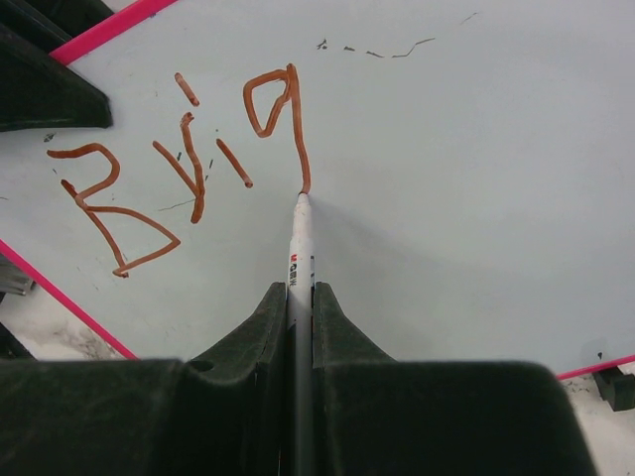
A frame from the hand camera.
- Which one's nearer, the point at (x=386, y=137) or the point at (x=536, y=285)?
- The point at (x=386, y=137).
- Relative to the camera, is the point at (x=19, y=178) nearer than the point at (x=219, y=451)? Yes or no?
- No.
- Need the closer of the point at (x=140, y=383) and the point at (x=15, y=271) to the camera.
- The point at (x=140, y=383).
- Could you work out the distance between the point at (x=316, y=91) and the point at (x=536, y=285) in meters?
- 0.159 m.
